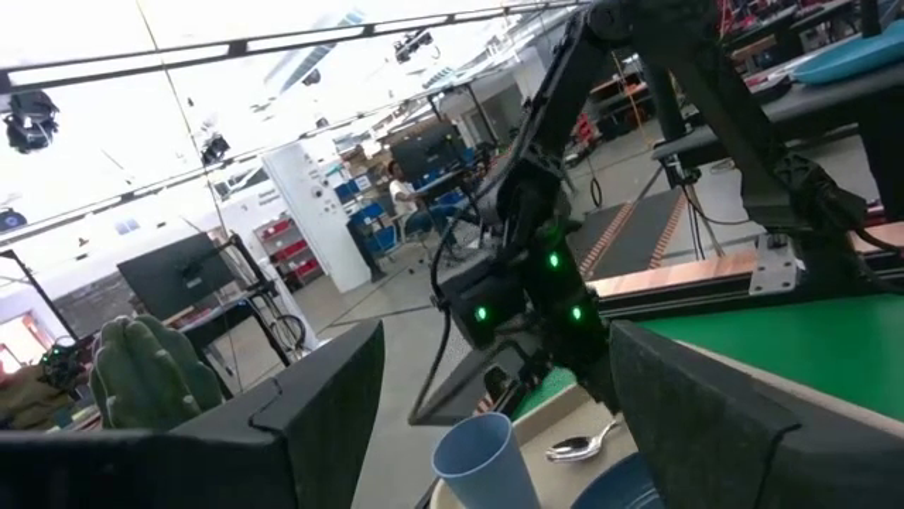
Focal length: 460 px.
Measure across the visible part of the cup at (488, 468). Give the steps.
True size ≈ 7.5 cm
Edges: (446, 483), (521, 457)
Size in pixels = √((521 − 446)² + (483 − 457)²) = 79 px
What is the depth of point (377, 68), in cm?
515.4
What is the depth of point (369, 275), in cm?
535.3
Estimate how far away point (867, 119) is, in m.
0.776
